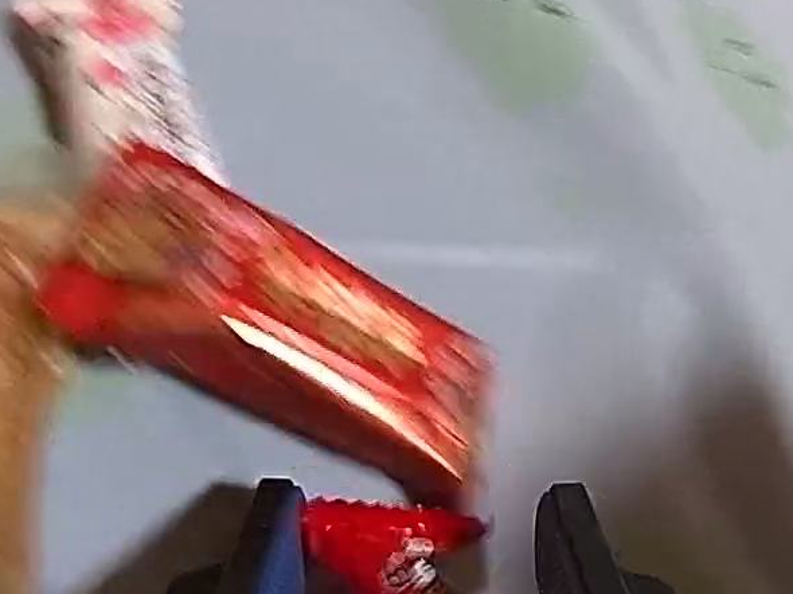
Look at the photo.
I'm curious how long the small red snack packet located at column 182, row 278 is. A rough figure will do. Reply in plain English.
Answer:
It measures roughly 7 cm.
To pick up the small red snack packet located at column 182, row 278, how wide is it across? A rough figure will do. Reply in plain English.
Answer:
Something like 3 cm.
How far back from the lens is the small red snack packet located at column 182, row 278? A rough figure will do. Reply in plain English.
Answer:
Somewhere near 12 cm.
